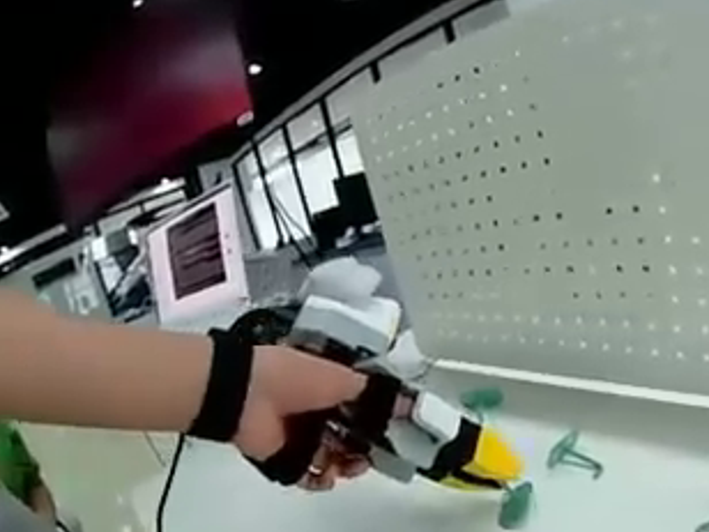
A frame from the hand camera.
Are the camera and the screen at (x=196, y=249) separated by more than 80in?

No

Are the camera and pixel (x=215, y=452) separated by more than 10in?

Yes

Are the camera and pixel (x=305, y=353) separated by more than 20in?

No

Are the camera and pixel (x=509, y=424) separated by more than 39in?

No

Are the camera and pixel (x=300, y=134) separated by more than 400in?

No

Are the camera and pixel (x=560, y=459) separated by more than 9.9in?

Yes

